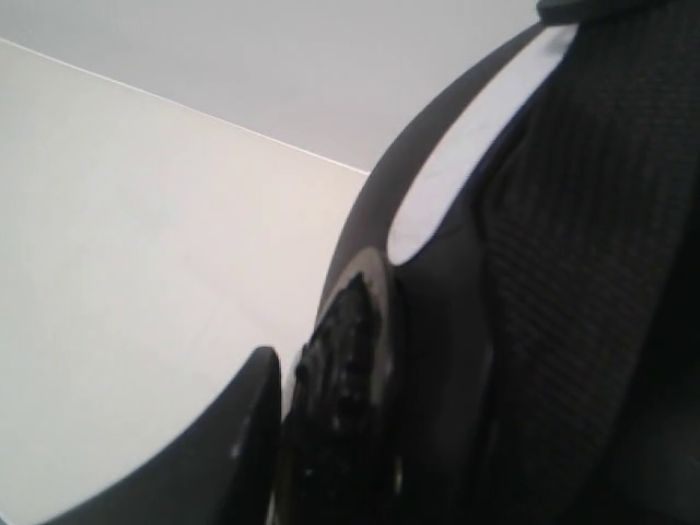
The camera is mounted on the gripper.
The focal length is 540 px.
> Range to point (x=236, y=438)? Write numbers in words.
Eighty-one millimetres.
> In the actual world, point (x=247, y=469) is how far from point (x=132, y=493)? Write numbers in words.
Seventeen millimetres.
> How far is point (x=247, y=469) from me, looking through this camera? Write numbers in words.
Seventy-nine millimetres.
> Point (x=132, y=493) is how far from the camera? Write numbers in words.
Sixty-seven millimetres.
> Please verify whether the lens is less than 30 millimetres from point (x=535, y=454).
Nope.
